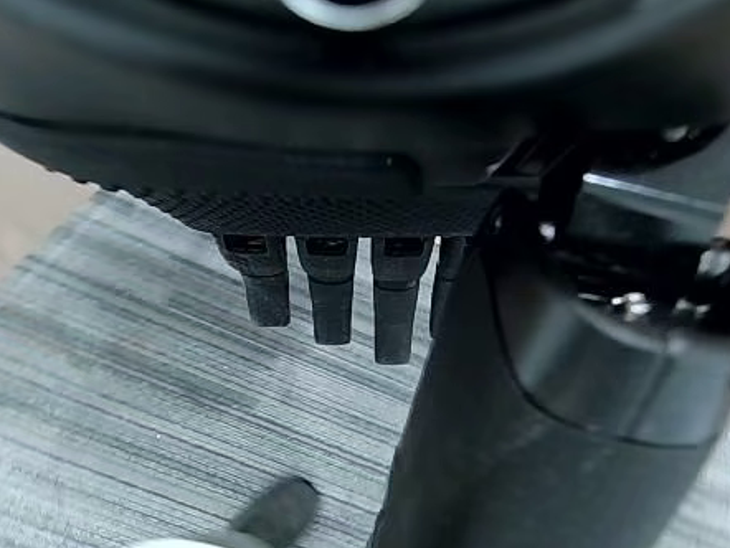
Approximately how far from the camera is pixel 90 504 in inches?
19.95

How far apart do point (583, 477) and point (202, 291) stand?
590 millimetres

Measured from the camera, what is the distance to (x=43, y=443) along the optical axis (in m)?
0.518

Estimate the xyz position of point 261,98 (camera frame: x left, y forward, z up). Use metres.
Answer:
(0.010, 0.052, 0.017)

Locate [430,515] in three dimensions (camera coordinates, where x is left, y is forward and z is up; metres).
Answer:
(-0.009, 0.064, -0.032)

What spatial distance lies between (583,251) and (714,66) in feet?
0.064

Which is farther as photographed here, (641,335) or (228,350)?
(228,350)

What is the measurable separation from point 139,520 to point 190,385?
0.147m

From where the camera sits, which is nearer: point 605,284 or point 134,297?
point 605,284

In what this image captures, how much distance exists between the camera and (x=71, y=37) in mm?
52

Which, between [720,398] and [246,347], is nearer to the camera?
[720,398]

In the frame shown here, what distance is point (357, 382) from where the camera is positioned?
60.7 centimetres

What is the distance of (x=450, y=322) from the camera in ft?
0.203

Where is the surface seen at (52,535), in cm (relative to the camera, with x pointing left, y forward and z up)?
(31.6, 49.3, -26.5)

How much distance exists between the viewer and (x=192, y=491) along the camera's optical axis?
52.7cm

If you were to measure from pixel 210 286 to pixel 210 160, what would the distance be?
564 millimetres

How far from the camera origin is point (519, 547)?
58mm

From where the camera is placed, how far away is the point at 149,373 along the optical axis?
55.8 cm

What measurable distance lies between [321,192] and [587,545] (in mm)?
54

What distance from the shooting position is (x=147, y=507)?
1.685 feet

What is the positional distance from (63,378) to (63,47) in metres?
0.585
